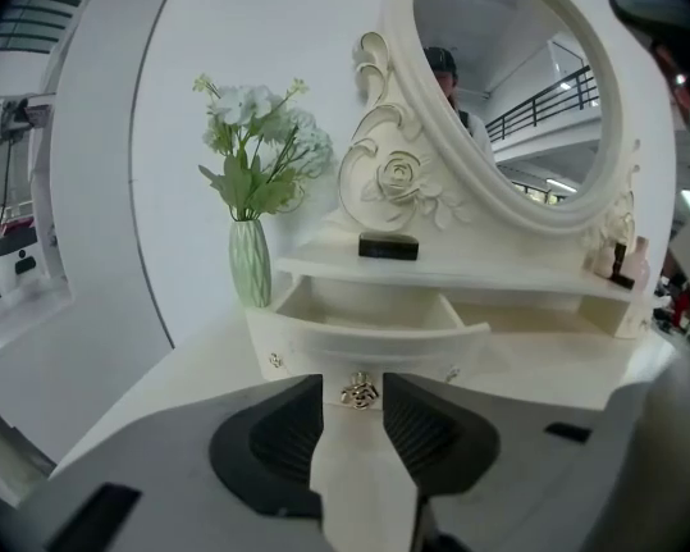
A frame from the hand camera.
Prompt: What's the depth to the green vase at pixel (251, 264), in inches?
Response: The depth of the green vase at pixel (251, 264) is 9.2 inches.

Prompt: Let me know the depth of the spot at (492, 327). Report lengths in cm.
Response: The depth of the spot at (492, 327) is 23.1 centimeters.

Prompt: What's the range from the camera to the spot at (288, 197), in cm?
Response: From the viewpoint of this photo, the spot at (288, 197) is 23.4 centimeters away.

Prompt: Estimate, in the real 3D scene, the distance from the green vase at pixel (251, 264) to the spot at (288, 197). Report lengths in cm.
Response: A string stretched from the green vase at pixel (251, 264) to the spot at (288, 197) would measure 9.8 centimeters.

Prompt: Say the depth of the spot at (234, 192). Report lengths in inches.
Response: From the lens, the spot at (234, 192) is about 7.7 inches away.

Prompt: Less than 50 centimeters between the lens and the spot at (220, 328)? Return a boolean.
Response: True

